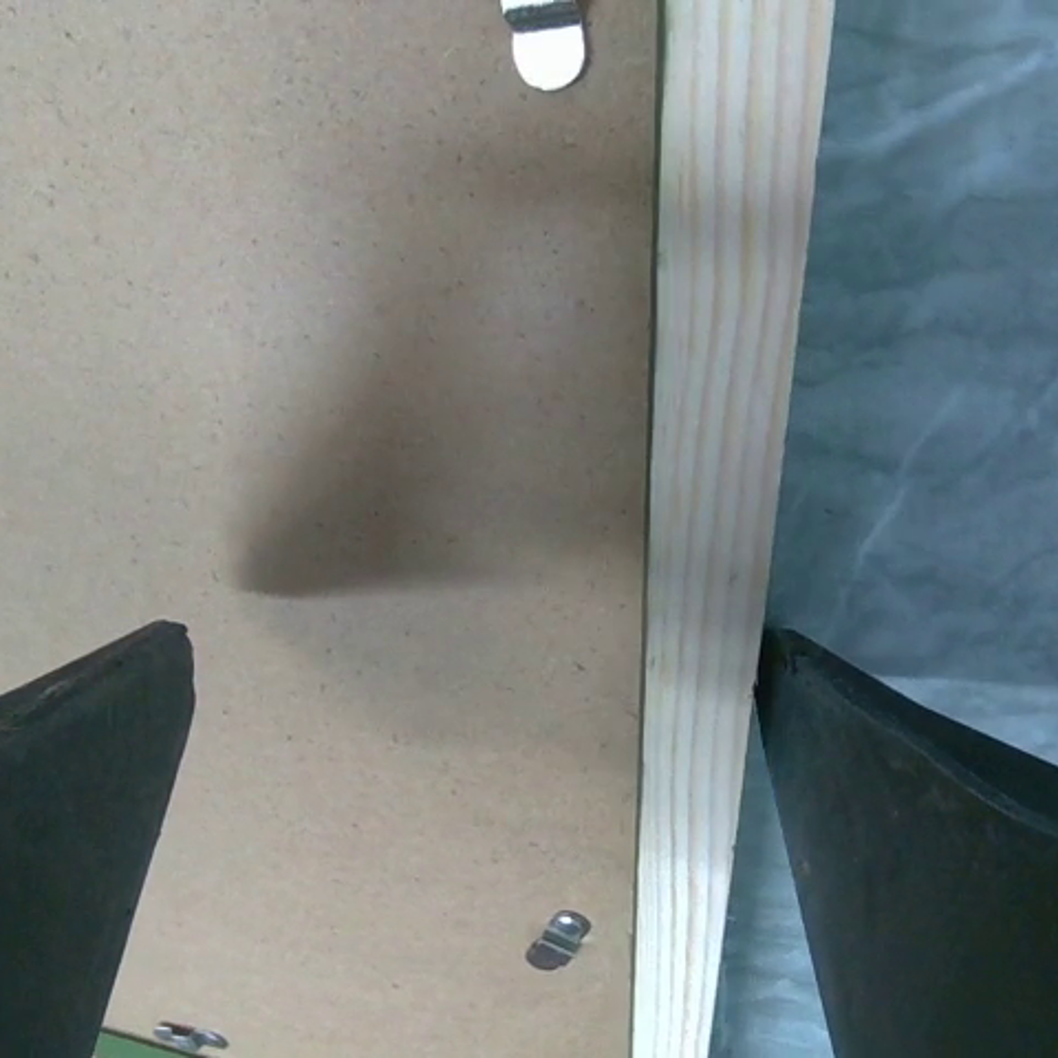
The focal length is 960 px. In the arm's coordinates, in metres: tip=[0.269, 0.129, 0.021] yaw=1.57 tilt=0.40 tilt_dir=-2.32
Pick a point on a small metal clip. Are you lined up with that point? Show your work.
Small metal clip: at (549, 54)
Where the gripper would land: (491, 603)
Offset right in the picture ≈ 0.008 m
Offset up in the picture ≈ 0.082 m
Picture right, in the arm's axes = (cos(yaw), sin(yaw)) = (cos(1.57), sin(1.57)) = (0.001, 1.000)
Picture up, in the arm's axes = (-sin(yaw), cos(yaw)) = (-1.000, 0.001)
Move = offset right * picture right + offset up * picture up = 0.008 * (0.001, 1.000) + 0.082 * (-1.000, 0.001) = (-0.082, 0.008) m
New position = tip + move = (0.269, 0.129) + (-0.082, 0.008) = (0.187, 0.137) m
Distance to move = sqrt((-0.082)^2 + 0.008^2) = 0.082 m
Lined up (within 0.02 m)? 0.082 >= 0.02, so no
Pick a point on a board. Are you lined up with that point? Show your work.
Board: at (102, 314)
Where the gripper would land: (491, 603)
Offset right in the picture ≈ -0.062 m
Offset up in the picture ≈ 0.043 m
Picture right, in the arm's axes = (cos(yaw), sin(yaw)) = (cos(1.57), sin(1.57)) = (0.001, 1.000)
Picture up, in the arm's axes = (-sin(yaw), cos(yaw)) = (-1.000, 0.001)
Move = offset right * picture right + offset up * picture up = -0.062 * (0.001, 1.000) + 0.043 * (-1.000, 0.001) = (-0.043, -0.062) m
New position = tip + move = (0.269, 0.129) + (-0.043, -0.062) = (0.226, 0.067) m
Distance to move = sqrt((-0.043)^2 + (-0.062)^2) = 0.075 m
Lined up (within 0.02 m)? 0.075 >= 0.02, so no
